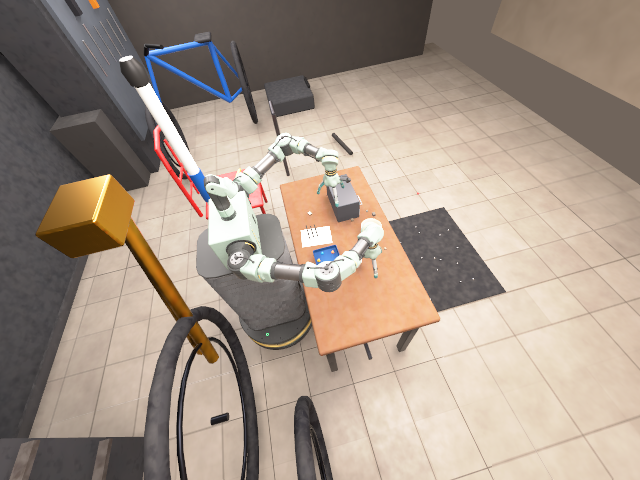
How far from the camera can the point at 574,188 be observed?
2.638m

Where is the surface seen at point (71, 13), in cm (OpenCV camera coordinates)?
(-225.2, -205.2, 242.4)

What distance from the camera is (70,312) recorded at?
2362 mm

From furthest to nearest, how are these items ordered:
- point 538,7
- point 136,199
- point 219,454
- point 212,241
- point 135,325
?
point 538,7, point 136,199, point 135,325, point 219,454, point 212,241

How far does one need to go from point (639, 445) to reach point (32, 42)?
5.155 m

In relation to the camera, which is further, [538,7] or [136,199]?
[538,7]

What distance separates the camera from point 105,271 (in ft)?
8.499

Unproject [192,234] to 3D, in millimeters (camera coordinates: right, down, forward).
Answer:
(-1317, -57, 2763)

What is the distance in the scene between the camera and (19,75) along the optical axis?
249.8cm

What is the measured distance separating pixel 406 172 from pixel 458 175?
1.780ft

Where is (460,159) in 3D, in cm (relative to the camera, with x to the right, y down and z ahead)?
(159.7, -91.5, 304.1)

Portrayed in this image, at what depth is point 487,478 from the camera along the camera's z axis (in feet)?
4.895

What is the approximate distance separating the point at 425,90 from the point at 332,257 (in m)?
3.729

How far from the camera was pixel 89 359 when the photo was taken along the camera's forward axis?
210.0 cm

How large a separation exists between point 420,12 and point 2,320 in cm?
609.6

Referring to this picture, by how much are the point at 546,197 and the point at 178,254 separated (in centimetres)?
363.9

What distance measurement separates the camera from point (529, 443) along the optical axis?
156.1cm

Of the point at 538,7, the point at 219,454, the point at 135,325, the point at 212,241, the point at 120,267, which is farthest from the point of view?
the point at 538,7

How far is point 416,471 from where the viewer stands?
1.537 metres

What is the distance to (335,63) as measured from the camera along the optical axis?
448.9 centimetres

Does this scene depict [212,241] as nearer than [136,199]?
Yes

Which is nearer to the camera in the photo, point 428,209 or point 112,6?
point 428,209

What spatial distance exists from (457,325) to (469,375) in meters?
0.336
